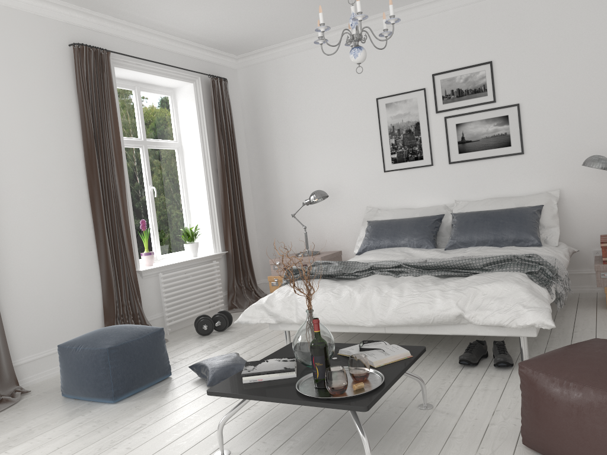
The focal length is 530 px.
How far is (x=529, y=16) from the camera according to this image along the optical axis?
494cm

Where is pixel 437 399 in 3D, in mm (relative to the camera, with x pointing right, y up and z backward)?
(723, -924, -2830)

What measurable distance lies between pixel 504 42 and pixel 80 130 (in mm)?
4007

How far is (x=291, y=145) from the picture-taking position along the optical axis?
20.8 ft

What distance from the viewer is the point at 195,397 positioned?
3290 millimetres

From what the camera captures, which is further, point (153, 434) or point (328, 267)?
point (328, 267)

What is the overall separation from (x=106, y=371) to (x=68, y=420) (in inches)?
13.6

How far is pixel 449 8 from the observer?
527 centimetres

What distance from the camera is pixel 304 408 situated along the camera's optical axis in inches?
114

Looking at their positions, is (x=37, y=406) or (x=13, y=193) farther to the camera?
(x=13, y=193)

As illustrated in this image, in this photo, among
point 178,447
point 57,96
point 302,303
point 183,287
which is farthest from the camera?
point 183,287

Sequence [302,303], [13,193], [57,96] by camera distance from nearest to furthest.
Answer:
1. [302,303]
2. [13,193]
3. [57,96]

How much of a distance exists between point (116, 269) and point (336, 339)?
204 centimetres

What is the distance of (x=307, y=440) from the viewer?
2.51 m

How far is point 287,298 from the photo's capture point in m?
3.83

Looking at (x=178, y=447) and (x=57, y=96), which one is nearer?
(x=178, y=447)

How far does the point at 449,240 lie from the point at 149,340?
279cm

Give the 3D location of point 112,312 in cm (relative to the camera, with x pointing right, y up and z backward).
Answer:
(-167, -74, -458)

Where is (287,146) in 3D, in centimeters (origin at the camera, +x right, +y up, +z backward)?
(-19, 99, -636)

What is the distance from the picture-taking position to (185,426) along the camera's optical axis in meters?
2.85

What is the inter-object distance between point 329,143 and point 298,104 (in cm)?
62

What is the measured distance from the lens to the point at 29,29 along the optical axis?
4.20 metres

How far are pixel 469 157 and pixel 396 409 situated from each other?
10.7ft
